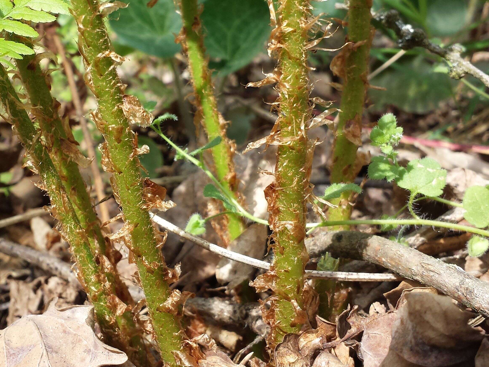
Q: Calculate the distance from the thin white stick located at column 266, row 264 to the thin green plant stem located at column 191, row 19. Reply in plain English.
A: Roughly 0.079 m in a straight line.
